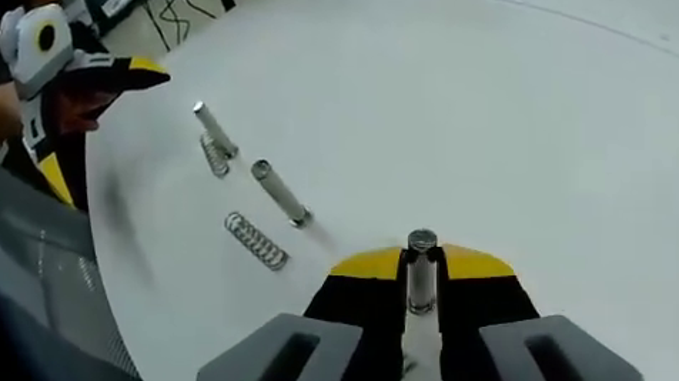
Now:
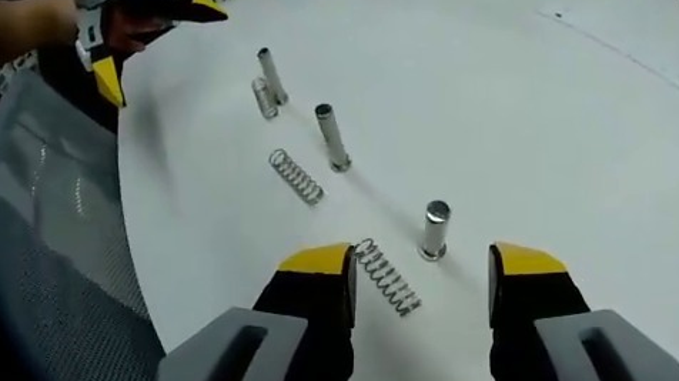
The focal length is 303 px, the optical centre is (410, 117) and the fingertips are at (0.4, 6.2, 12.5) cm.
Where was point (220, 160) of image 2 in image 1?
[182, 232]
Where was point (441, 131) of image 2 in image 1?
[406, 157]
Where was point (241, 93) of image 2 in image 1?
[193, 153]
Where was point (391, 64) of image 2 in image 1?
[343, 89]
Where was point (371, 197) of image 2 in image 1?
[339, 250]
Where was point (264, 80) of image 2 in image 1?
[210, 134]
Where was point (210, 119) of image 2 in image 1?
[169, 187]
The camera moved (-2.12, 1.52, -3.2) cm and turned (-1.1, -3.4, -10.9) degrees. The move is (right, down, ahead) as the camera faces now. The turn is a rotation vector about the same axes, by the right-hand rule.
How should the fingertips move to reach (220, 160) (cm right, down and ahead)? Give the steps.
Same point in image 1: (182, 232)
Lens distortion: too large to triangulate
Depth by eye: about 22.6 cm
Right of the camera: about -16.6 cm
Down from the camera: about 3.7 cm
From the fingertips = (right, down, depth) - fingertips = (-16.6, 3.7, 22.6) - (0.4, 6.2, 12.5) = (-17.0, -2.5, 10.1) cm
Between the fingers? no
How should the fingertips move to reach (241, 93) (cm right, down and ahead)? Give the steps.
Same point in image 1: (193, 153)
Lens distortion: too large to triangulate
Depth by eye: about 28.8 cm
Right of the camera: about -18.0 cm
Down from the camera: about -2.6 cm
From the fingertips = (right, down, depth) - fingertips = (-18.0, -2.6, 28.8) - (0.4, 6.2, 12.5) = (-18.4, -8.8, 16.3) cm
Between the fingers? no
